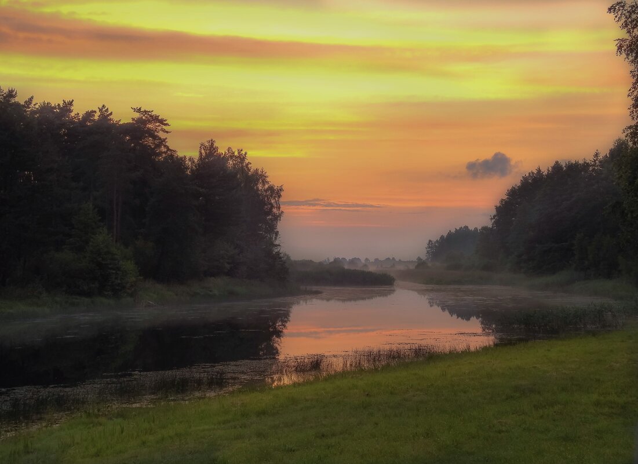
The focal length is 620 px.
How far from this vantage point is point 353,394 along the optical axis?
1872cm

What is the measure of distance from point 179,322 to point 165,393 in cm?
2860

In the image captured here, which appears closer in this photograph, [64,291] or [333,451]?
[333,451]

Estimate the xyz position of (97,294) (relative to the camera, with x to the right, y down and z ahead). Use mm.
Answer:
(-21184, 5989, 59344)

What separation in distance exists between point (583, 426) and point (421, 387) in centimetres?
594

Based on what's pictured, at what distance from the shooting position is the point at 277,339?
40656 mm

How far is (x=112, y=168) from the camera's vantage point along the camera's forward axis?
7075 centimetres

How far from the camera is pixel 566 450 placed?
12.2 m

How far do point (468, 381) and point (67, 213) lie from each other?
51407 millimetres

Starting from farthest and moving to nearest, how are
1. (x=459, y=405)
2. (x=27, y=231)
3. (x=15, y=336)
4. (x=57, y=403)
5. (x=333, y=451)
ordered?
(x=27, y=231), (x=15, y=336), (x=57, y=403), (x=459, y=405), (x=333, y=451)

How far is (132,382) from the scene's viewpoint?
2544 centimetres

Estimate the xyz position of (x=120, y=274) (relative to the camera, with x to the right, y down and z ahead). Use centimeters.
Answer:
(-1938, 413, 6047)

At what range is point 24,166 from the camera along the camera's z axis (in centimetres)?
5462

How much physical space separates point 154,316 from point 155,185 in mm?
25065

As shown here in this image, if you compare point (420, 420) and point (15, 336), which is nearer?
point (420, 420)

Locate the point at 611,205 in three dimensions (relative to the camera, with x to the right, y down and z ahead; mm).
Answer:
(16896, -1542, 35875)

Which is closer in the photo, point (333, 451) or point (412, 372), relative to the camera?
point (333, 451)

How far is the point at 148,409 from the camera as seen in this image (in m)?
19.3

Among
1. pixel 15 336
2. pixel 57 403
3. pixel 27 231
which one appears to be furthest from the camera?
pixel 27 231

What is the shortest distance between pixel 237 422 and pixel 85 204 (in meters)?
51.7

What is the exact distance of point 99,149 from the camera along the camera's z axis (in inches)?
3012

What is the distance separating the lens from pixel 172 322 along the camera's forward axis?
166ft

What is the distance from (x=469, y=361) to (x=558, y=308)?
27.8 m
